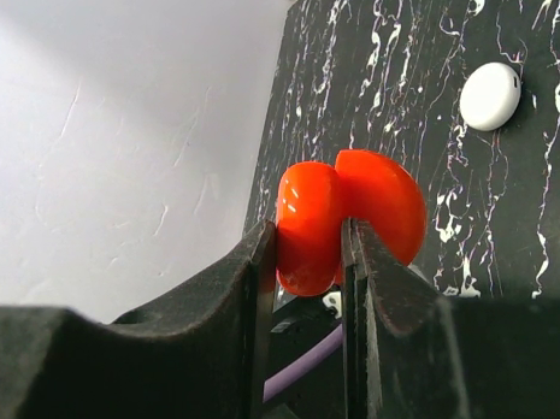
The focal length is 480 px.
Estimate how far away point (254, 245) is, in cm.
11.5
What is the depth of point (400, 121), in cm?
46.6
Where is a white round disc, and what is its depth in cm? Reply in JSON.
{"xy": [489, 98], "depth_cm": 33.3}
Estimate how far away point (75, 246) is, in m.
0.78
